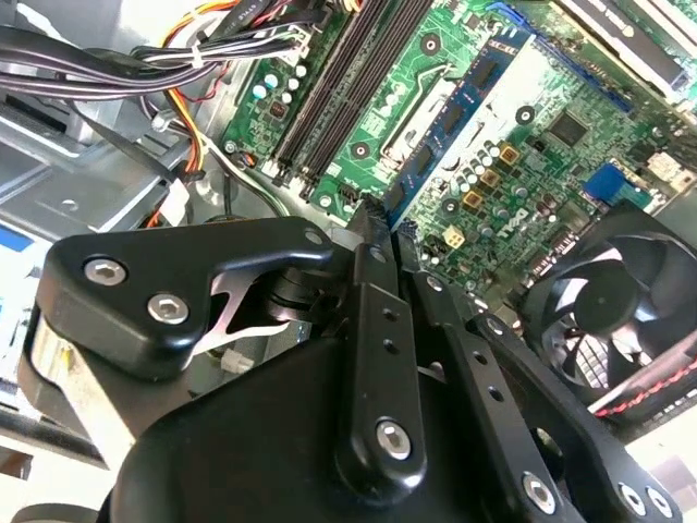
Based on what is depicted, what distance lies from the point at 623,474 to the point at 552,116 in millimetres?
241

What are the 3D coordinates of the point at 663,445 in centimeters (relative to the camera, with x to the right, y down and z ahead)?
(14.2, 8.3, 19.2)

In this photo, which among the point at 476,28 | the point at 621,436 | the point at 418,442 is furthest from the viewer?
the point at 476,28

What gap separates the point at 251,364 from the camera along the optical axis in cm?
28.7

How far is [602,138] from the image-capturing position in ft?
0.90

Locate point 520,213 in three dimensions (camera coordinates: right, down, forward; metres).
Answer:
(0.122, -0.033, 0.304)

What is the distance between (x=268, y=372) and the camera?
0.240 ft

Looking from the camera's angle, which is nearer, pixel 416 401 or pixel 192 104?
pixel 416 401

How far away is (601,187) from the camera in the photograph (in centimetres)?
28.6

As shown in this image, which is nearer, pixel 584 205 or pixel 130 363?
pixel 130 363

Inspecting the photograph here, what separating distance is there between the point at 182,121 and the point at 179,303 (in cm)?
21.1

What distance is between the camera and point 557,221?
307mm

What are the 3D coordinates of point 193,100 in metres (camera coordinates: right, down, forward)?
(-0.097, -0.100, 0.272)

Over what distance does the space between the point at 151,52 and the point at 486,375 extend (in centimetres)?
19.3

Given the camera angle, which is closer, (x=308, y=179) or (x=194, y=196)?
(x=308, y=179)

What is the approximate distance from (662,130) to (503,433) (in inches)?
10.15

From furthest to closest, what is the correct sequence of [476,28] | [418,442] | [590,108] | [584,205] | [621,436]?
[584,205]
[590,108]
[476,28]
[621,436]
[418,442]

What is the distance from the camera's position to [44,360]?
75 millimetres

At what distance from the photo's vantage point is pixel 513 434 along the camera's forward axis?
7.3 centimetres

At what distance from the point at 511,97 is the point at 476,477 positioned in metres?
0.25

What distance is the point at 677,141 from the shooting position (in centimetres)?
24.3

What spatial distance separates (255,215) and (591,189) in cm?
23.5

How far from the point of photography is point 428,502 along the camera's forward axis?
0.06 metres
